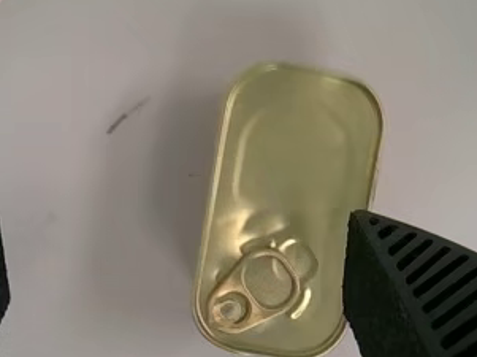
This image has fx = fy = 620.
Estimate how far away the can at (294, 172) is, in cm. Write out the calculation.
Real size ≈ 10.0 cm
Edges: (263, 353), (312, 69)
Apparent size = √((312 - 263)² + (353 - 69)²) = 288 px
Distance from the camera = focal length · real size / apparent size = 620 · 10.0 / 288 = 21.5 cm
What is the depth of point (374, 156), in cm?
21.1
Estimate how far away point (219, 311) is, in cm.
21.9
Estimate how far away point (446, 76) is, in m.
0.269
